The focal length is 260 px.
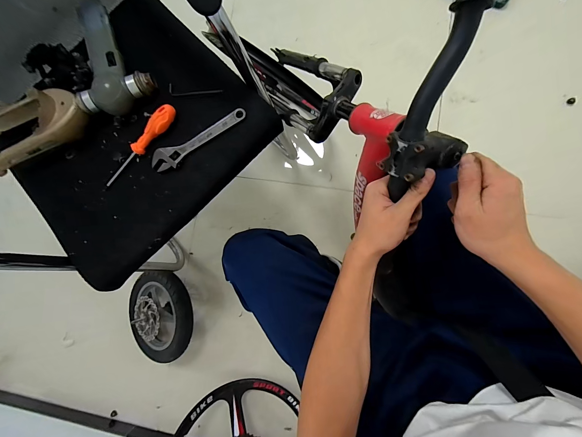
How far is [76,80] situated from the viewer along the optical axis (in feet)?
1.58

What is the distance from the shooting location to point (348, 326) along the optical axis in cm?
31.6

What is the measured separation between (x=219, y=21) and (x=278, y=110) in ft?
0.82

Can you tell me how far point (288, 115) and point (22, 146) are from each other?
1.664ft

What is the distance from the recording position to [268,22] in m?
0.96

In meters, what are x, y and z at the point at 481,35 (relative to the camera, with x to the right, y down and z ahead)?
(0.647, -0.622, 0.878)

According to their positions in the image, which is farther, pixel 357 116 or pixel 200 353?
pixel 200 353

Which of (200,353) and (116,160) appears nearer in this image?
(116,160)

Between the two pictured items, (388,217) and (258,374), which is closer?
(388,217)

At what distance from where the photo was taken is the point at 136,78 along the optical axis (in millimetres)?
464

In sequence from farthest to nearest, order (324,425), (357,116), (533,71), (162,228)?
(533,71) > (162,228) > (357,116) > (324,425)

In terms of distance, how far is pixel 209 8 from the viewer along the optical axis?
34.6 centimetres

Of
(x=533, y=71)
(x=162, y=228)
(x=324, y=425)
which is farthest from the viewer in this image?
(x=533, y=71)

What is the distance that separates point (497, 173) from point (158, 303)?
0.93 metres

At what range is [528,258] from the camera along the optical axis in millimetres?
253

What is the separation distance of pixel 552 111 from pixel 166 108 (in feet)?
3.89

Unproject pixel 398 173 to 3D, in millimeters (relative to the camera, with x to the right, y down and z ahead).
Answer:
(115, -48, 278)

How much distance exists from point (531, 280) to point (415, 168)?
0.502 feet

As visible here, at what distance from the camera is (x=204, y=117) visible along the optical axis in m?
0.50

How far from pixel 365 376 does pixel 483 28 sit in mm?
1151

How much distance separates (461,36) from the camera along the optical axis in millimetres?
223

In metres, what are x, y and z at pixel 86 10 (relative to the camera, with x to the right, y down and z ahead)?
(-0.392, -0.398, 0.496)

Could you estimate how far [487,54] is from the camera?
2.887ft
